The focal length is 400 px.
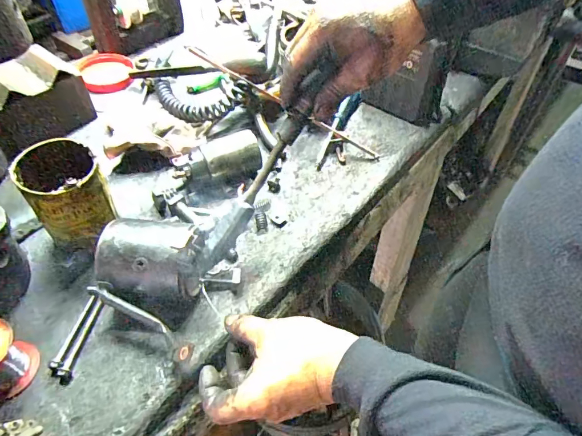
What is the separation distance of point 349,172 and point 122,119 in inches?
12.95

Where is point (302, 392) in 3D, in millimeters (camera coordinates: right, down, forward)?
(9, 137, 316)

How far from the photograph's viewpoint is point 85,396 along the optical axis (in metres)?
0.36

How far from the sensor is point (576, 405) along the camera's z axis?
24.4 centimetres

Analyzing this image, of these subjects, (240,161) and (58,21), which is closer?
(240,161)

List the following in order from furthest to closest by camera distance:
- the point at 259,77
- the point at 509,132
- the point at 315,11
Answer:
1. the point at 509,132
2. the point at 259,77
3. the point at 315,11

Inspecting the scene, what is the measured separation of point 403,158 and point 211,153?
0.27 metres

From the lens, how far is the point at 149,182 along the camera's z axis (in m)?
0.52

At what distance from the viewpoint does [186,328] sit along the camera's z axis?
404mm

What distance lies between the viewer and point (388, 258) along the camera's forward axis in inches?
32.58

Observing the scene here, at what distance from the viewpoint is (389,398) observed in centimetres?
28.4

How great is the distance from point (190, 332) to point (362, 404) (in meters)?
0.19

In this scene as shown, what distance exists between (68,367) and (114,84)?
436 millimetres

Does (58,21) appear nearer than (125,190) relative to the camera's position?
No

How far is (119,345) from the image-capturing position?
0.39 meters

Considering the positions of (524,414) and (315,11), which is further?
(315,11)

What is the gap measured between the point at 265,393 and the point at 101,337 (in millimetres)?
185

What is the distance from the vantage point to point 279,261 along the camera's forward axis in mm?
455

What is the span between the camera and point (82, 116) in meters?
0.56

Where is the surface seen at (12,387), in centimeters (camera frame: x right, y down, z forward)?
(-25.0, 15.3, 36.4)

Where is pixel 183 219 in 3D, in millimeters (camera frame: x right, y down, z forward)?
(-131, 2, 494)

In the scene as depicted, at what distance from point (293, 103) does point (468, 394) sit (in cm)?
28.0

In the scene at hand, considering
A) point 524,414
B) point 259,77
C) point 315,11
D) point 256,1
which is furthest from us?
point 256,1
